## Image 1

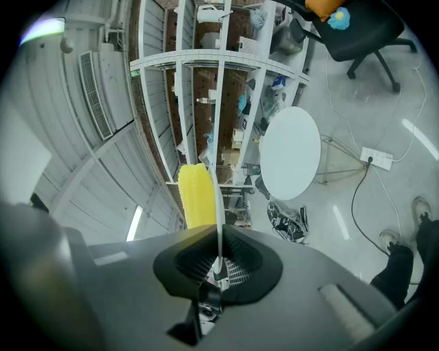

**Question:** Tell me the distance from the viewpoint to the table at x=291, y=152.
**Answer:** Approximately 0.42 m.

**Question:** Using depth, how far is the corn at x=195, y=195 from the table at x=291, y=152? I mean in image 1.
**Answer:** Approximately 0.48 m.

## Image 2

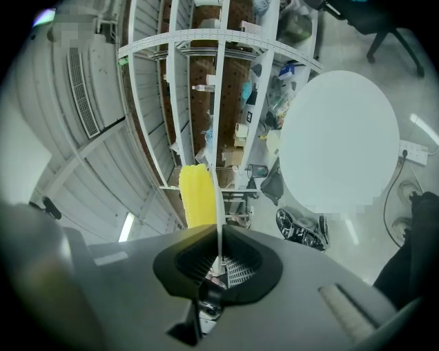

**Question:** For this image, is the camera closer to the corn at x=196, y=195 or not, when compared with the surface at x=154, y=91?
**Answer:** Yes.

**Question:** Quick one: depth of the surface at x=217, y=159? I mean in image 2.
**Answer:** Approximately 2.07 m.

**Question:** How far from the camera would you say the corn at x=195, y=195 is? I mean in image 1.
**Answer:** Approximately 0.13 m.

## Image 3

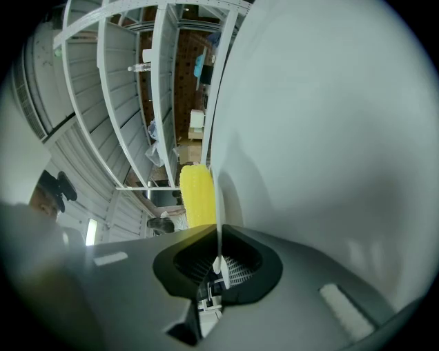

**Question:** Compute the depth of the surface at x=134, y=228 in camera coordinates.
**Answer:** Approximately 2.73 m.

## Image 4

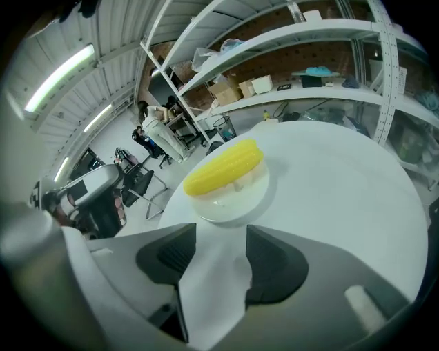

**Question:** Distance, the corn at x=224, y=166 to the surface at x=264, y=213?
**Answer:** Approximately 0.08 m.

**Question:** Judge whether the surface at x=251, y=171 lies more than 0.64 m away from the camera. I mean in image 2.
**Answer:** Yes.

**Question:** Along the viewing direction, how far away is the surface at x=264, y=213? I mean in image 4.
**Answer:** Approximately 0.13 m.

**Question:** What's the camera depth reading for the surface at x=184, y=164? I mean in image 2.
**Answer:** Approximately 1.37 m.

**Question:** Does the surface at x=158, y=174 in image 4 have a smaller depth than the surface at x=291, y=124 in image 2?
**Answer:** No.

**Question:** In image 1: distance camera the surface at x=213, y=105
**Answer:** Approximately 1.04 m.

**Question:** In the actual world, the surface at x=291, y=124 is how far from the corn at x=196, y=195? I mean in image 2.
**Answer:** Approximately 0.51 m.

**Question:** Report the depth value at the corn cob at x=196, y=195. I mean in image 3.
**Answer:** Approximately 0.13 m.

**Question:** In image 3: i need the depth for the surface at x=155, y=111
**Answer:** Approximately 0.64 m.

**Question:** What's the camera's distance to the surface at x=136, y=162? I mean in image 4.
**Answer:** Approximately 2.36 m.

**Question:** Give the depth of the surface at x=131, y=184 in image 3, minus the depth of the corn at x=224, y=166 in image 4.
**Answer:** 2.00 m.

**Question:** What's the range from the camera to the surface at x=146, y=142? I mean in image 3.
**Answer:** Approximately 1.32 m.

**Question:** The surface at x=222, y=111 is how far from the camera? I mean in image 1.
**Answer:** Approximately 1.57 m.

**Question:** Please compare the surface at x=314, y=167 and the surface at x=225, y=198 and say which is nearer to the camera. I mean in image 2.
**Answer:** The surface at x=314, y=167.

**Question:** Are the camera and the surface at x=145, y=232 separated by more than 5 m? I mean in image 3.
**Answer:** No.

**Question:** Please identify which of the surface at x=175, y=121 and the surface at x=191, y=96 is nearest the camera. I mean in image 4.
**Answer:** The surface at x=191, y=96.

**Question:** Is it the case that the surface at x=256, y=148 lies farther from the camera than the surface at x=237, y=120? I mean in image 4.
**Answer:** No.

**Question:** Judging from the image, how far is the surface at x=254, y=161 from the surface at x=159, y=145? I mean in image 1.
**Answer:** Approximately 1.65 m.

